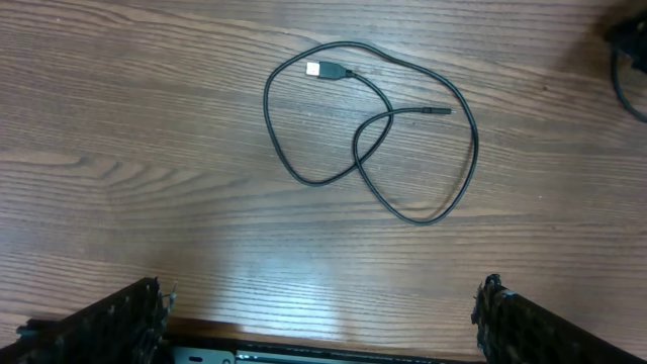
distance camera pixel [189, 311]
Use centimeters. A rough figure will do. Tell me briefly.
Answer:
Depth: 40 cm.
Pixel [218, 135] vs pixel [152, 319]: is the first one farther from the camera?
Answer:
Yes.
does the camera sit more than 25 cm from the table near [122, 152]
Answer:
Yes.
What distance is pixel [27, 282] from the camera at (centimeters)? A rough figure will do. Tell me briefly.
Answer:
Approximately 38 cm.
